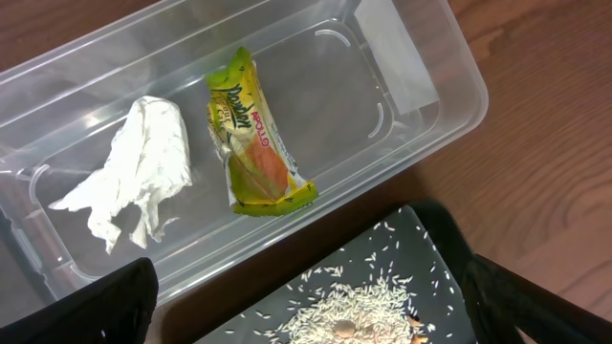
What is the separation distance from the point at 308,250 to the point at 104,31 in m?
0.223

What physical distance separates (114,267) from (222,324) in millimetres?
98

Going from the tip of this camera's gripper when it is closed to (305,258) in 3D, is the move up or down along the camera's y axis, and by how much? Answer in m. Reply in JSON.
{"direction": "down", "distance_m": 0.040}

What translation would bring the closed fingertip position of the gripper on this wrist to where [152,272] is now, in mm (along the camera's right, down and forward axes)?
(-47, -3, 1)

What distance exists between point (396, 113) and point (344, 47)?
0.073 meters

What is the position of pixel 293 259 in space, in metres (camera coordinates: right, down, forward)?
(-0.009, 0.075, 0.262)

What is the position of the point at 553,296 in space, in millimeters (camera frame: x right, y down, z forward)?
(55, 28, 67)

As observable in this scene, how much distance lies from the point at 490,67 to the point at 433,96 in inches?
4.95

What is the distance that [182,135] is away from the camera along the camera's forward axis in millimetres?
222

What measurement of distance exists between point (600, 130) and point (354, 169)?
24.4 centimetres

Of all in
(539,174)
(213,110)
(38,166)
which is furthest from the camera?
(539,174)

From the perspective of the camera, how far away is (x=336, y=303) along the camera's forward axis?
26.2 cm

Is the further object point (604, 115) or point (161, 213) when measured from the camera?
point (604, 115)

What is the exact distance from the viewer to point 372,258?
266 mm

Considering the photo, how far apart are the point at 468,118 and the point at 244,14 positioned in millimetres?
192

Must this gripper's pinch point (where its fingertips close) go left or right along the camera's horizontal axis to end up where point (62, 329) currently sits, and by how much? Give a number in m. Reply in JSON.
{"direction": "left", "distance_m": 0.048}

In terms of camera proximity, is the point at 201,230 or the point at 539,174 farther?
the point at 539,174

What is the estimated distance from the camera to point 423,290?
0.269 metres

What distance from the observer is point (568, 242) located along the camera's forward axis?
28.9cm

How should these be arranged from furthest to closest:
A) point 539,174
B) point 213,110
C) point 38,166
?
1. point 539,174
2. point 38,166
3. point 213,110

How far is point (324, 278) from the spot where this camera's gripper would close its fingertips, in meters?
0.177

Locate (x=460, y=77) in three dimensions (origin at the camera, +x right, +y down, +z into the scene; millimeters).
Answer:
(90, -53, 176)

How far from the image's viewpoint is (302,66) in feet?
0.870

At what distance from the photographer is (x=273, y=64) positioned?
26.3cm

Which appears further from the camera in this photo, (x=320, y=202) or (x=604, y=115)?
(x=604, y=115)

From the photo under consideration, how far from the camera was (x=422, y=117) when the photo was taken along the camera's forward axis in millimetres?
269

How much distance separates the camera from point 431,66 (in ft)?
0.630
